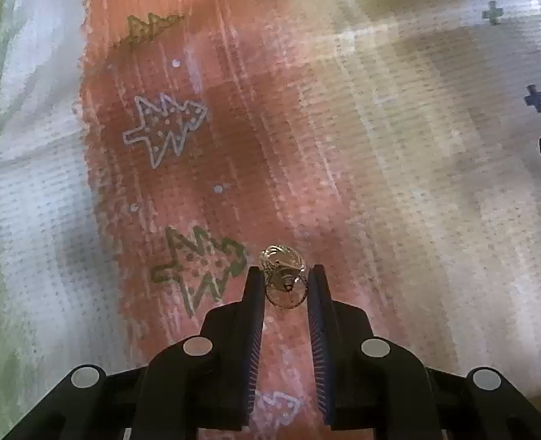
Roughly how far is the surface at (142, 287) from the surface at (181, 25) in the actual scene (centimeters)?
13.1
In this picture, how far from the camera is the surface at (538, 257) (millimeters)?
142
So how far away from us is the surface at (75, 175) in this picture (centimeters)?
15.7
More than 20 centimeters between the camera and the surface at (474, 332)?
no
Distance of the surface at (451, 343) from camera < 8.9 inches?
yes
